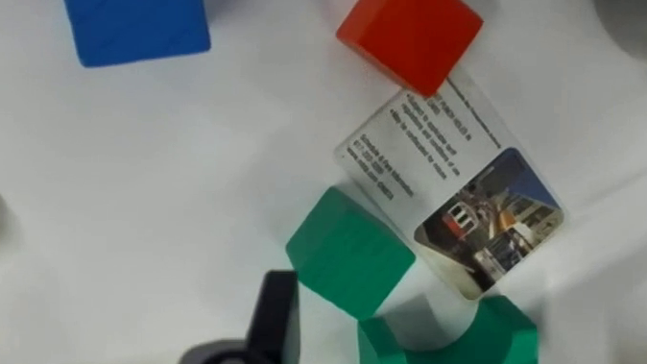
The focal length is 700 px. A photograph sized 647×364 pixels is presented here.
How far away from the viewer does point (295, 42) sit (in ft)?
0.754

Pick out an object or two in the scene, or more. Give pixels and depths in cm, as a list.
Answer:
- smooth white table [141, 169]: 23.2 cm
- green square [348, 254]: 22.2 cm

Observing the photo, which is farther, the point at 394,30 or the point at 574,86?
the point at 574,86

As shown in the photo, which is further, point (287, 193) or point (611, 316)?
point (611, 316)

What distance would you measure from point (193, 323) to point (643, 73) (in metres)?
0.188

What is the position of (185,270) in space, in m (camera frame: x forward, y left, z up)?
(0.245, 0.047, -0.031)

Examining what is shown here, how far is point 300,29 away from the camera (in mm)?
229

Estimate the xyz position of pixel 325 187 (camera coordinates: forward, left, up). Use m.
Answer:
(0.246, -0.001, -0.002)

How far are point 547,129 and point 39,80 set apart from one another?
17.3cm

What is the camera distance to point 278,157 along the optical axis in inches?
9.43

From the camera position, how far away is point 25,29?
8.44 inches

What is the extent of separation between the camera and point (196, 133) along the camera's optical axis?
0.232m

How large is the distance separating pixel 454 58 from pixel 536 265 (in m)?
0.102

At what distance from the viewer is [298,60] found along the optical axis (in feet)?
0.761

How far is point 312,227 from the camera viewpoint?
0.237 m

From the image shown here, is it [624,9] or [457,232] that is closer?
[624,9]

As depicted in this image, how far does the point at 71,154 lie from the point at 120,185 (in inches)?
0.70

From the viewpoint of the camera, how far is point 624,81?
10.10 inches
